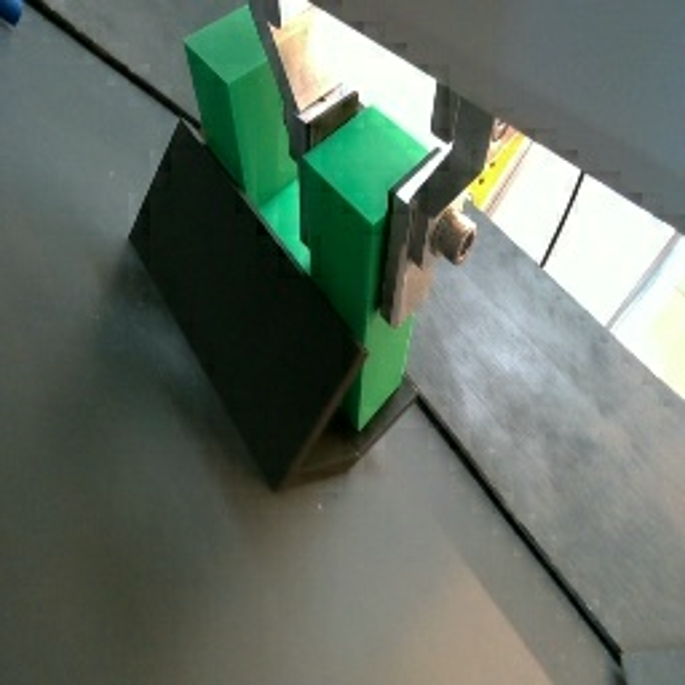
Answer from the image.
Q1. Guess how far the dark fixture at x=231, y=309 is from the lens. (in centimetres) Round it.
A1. 16 cm from the camera.

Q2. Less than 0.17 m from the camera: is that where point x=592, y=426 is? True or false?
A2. false

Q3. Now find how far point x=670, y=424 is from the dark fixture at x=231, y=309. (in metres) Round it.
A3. Around 0.40 m.

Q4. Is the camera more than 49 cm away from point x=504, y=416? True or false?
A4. false

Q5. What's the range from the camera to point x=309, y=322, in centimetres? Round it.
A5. Estimated at 14 cm.

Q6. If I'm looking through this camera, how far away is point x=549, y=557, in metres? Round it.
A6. Approximately 0.30 m.

